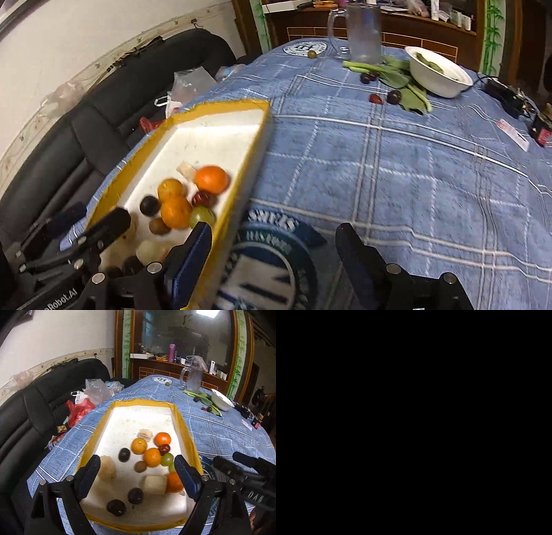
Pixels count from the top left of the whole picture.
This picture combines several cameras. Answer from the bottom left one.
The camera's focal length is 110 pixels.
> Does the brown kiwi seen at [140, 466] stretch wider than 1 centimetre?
yes
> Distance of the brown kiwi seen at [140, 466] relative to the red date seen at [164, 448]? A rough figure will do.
6 centimetres
